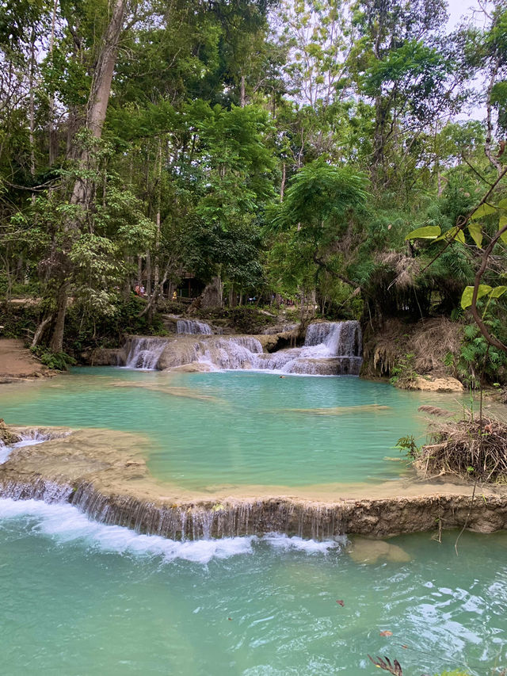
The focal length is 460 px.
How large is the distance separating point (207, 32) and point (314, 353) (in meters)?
12.3

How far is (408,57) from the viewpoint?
1501 centimetres

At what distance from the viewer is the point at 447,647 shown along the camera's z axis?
254 cm

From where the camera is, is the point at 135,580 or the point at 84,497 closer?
the point at 135,580

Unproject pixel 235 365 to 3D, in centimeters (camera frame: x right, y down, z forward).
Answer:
(-64, 99, 1655)

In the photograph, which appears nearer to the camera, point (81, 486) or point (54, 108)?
point (81, 486)

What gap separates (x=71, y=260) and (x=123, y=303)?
26.6 ft

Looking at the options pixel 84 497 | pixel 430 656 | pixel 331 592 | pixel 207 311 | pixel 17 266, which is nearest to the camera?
pixel 430 656

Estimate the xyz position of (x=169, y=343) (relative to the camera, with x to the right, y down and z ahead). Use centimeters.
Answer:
(-300, 20, 1659)

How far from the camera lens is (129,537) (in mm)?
3783

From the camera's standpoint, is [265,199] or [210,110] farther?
[265,199]

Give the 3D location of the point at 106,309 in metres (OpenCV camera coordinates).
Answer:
(-3.88, -0.75, 12.20)

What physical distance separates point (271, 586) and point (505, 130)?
18.9 metres

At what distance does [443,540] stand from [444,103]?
17.4 meters

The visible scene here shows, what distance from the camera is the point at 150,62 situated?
15484 mm

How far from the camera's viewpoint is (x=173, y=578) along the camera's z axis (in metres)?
3.20

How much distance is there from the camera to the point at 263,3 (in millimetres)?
18281

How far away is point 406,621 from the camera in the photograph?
2.74 metres

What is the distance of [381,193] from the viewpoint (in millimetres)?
14234

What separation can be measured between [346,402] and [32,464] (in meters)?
6.32

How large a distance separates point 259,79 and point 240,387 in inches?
762

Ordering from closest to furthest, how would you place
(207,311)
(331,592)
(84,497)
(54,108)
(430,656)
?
(430,656), (331,592), (84,497), (54,108), (207,311)

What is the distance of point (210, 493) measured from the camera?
407 centimetres
